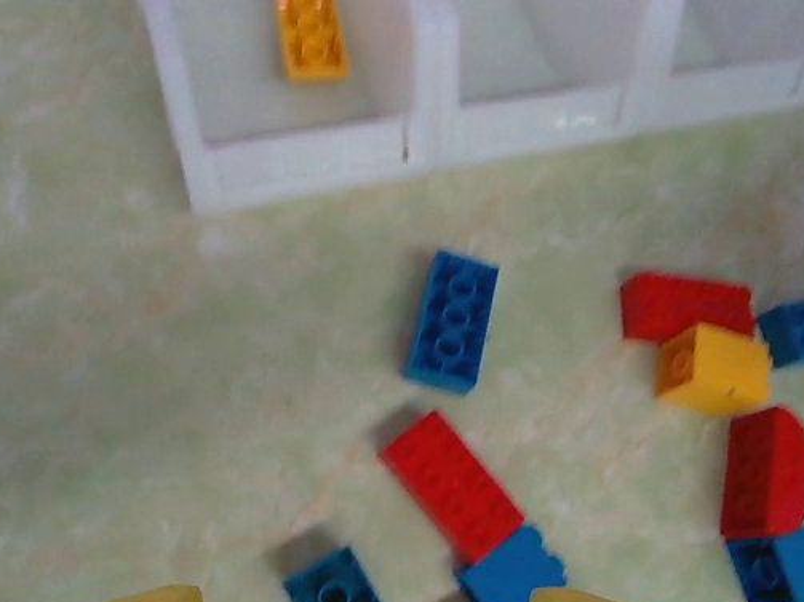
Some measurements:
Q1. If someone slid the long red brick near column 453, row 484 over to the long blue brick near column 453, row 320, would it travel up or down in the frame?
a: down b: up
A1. b

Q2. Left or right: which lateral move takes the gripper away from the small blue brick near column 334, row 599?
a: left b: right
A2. b

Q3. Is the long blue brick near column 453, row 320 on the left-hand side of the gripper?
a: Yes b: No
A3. b

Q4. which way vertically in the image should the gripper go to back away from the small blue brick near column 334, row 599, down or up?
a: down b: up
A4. b

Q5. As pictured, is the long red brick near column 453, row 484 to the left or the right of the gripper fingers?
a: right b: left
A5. a

